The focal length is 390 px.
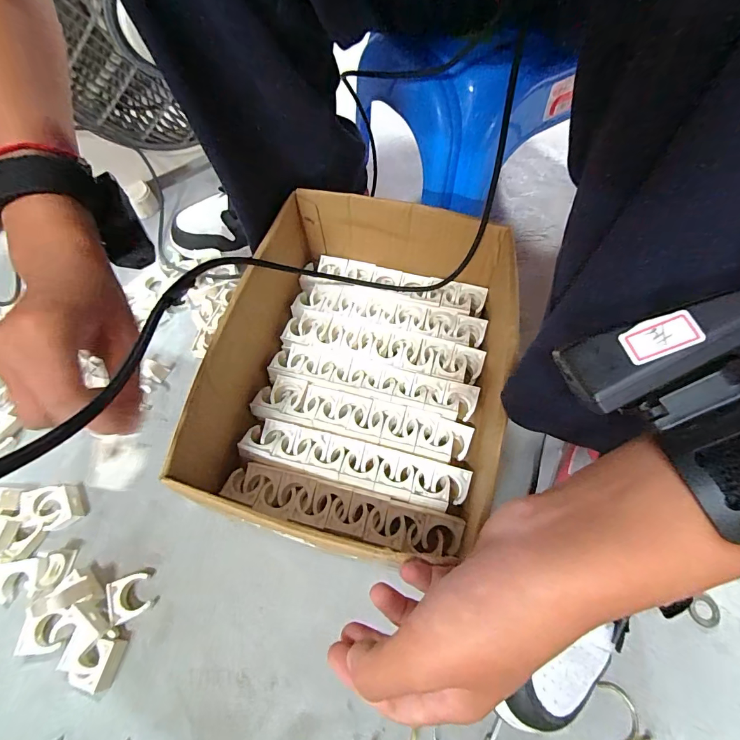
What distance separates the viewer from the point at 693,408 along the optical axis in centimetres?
14.2

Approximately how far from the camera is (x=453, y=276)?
1.330 ft

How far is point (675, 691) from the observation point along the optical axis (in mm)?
299

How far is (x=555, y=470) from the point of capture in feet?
1.08

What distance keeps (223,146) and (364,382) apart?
0.749ft

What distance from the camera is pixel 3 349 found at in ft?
0.66

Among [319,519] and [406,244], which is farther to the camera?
[406,244]

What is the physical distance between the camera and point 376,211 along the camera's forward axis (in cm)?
38.7

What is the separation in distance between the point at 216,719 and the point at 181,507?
0.541ft

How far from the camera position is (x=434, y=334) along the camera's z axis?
0.41 meters

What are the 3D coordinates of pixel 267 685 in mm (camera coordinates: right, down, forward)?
(-80, 246, 305)

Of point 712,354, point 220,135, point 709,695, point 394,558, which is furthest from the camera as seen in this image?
point 709,695

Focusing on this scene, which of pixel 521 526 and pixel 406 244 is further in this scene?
pixel 406 244

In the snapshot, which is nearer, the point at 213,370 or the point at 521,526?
the point at 521,526

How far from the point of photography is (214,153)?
0.27m

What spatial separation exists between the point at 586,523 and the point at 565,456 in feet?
0.67

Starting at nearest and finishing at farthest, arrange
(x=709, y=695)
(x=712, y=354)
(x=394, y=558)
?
1. (x=712, y=354)
2. (x=394, y=558)
3. (x=709, y=695)

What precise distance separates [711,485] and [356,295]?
35.4cm

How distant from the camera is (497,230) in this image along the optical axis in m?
0.36

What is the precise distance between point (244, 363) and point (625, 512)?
0.31 m

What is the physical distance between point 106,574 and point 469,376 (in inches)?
14.93

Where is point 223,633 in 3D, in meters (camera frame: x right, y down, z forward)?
(-0.120, 0.216, 0.320)

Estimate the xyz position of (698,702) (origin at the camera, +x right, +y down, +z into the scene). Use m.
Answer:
(0.249, 0.252, 0.296)
